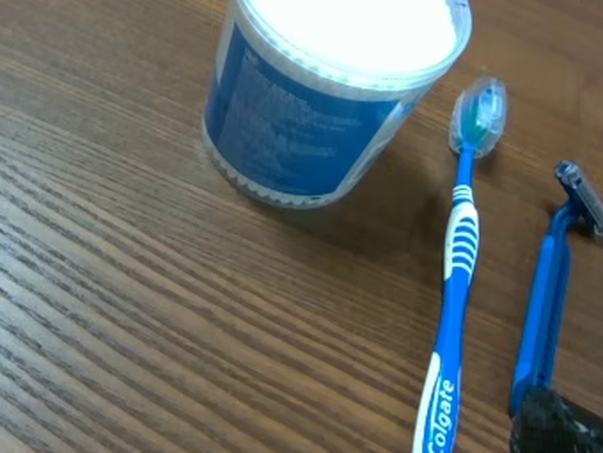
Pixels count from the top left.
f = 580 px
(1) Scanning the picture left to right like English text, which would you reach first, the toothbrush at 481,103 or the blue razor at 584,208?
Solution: The toothbrush.
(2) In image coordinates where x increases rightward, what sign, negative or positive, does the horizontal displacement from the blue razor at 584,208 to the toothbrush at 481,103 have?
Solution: Negative.
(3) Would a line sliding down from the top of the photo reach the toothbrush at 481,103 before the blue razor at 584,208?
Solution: Yes.
